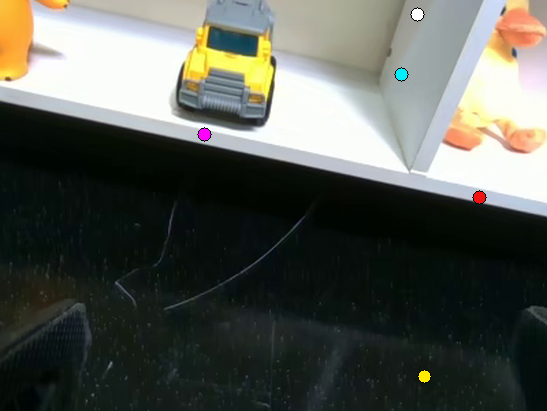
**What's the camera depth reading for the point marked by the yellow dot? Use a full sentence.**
Seen from the camera, the point marked by the yellow dot lies at a depth of 10.9 inches.

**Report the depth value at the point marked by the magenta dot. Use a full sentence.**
The point marked by the magenta dot has a depth from the camera of 11.5 inches.

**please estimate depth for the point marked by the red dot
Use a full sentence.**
From the viewpoint of this photo, the point marked by the red dot is 12.0 inches away.

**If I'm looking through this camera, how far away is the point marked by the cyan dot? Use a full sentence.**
Seen from the camera, the point marked by the cyan dot lies at a depth of 14.4 inches.

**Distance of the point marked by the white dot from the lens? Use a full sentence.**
The camera sees the point marked by the white dot at a depth of 13.9 inches.

